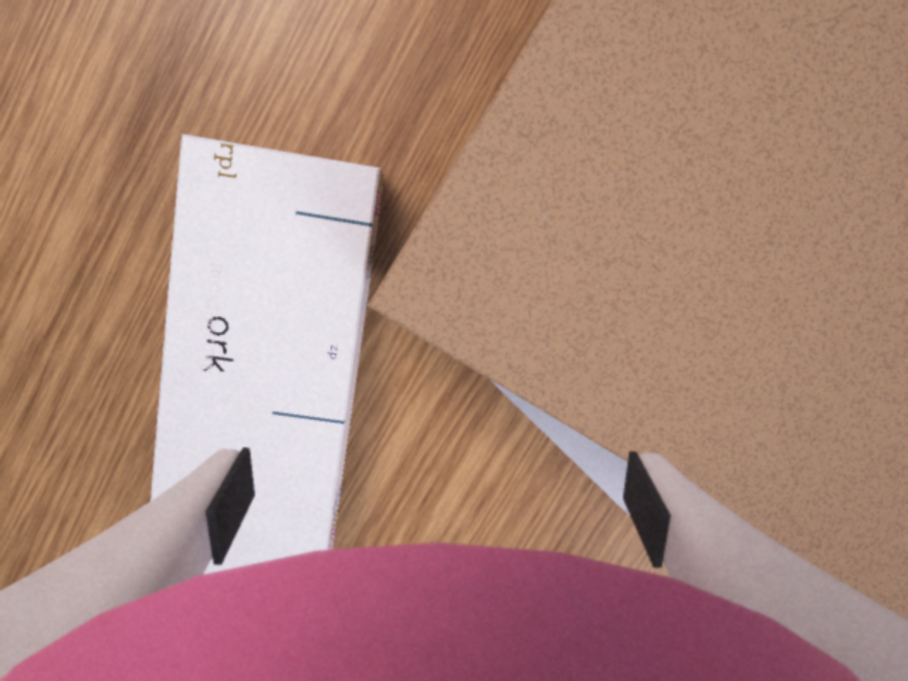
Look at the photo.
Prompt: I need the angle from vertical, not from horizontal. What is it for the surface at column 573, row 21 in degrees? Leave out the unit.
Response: 90

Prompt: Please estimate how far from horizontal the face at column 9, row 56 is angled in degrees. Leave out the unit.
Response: 0

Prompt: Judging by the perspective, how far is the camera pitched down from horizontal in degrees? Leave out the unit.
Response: 79

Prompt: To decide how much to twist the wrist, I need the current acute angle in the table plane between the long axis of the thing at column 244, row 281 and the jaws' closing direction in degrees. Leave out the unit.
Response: 82

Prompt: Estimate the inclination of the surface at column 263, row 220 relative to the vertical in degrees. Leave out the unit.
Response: 90

